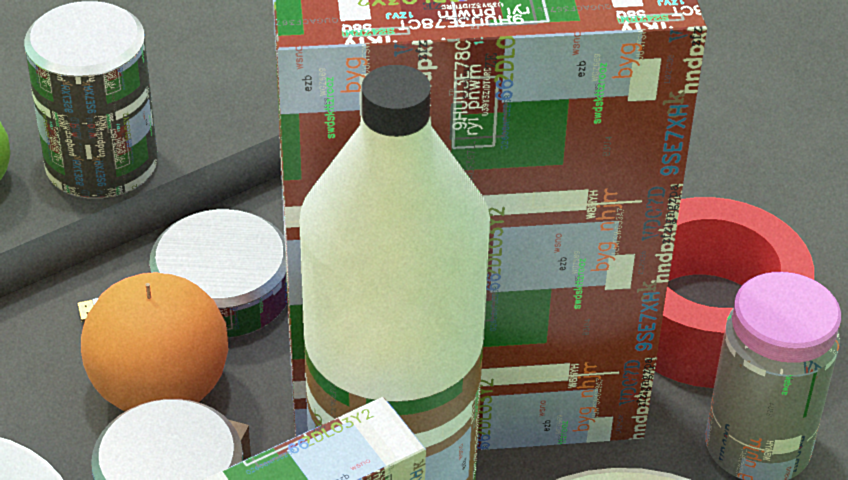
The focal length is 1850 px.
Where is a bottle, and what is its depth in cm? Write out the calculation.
Position in the image: (397, 277)
Opposite edges: (301, 266), (486, 276)
Apparent size = √((486 − 301)² + (276 − 266)²) = 185 px
Physical size ≈ 8.6 cm
Distance from the camera = focal length × physical size ÷ apparent size = 1850 × 8.6 ÷ 185 = 86.0 cm
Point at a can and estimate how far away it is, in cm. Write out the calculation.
Position in the image: (92, 99)
Opposite edges: (35, 106), (150, 93)
Apparent size = √((150 − 35)² + (106 − 93)²) = 116 px
Physical size ≈ 7.2 cm
Distance from the camera = focal length × physical size ÷ apparent size = 1850 × 7.2 ÷ 116 = 114.8 cm
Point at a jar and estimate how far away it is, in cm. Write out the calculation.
Position in the image: (773, 376)
Opposite edges: (718, 367), (828, 387)
Apparent size = √((828 − 718)² + (387 − 367)²) = 112 px
Physical size ≈ 5.9 cm
Distance from the camera = focal length × physical size ÷ apparent size = 1850 × 5.9 ÷ 112 = 97.5 cm
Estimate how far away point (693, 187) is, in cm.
122.1
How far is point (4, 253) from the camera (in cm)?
113.1
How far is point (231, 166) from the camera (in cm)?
119.1
